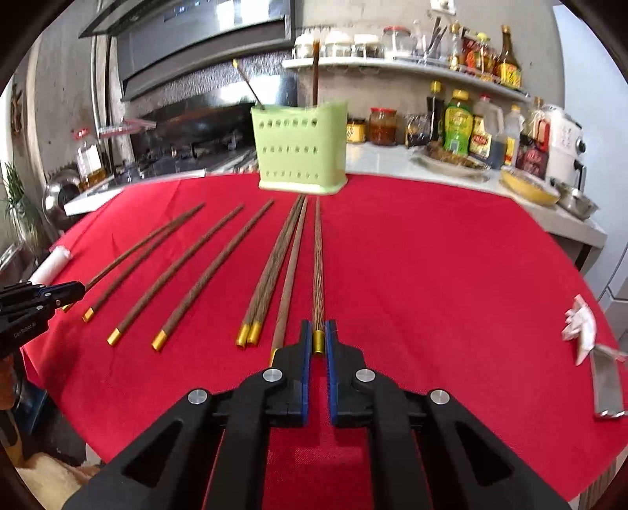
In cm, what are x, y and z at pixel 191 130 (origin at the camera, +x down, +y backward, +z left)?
(-38.9, -53.3, 35.3)

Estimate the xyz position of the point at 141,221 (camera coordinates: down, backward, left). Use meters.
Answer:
(-0.081, -0.326, 0.298)

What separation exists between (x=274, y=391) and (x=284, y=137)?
342mm

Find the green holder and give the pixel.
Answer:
(300, 149)

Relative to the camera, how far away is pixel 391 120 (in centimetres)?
63.4

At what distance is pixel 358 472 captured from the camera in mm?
88

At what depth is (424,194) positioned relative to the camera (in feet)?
1.139

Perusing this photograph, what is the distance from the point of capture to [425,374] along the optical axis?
0.428 feet

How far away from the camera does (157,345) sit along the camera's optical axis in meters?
0.143

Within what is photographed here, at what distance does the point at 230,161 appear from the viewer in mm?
585

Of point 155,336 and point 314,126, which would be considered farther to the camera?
point 314,126

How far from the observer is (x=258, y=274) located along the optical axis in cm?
21.0

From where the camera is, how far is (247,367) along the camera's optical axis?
140 mm

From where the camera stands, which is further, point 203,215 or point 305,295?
point 203,215

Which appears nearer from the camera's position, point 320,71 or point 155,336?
point 155,336

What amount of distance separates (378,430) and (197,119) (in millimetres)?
715

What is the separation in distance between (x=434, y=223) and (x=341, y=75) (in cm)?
69.8

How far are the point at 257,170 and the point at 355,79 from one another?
0.521 metres
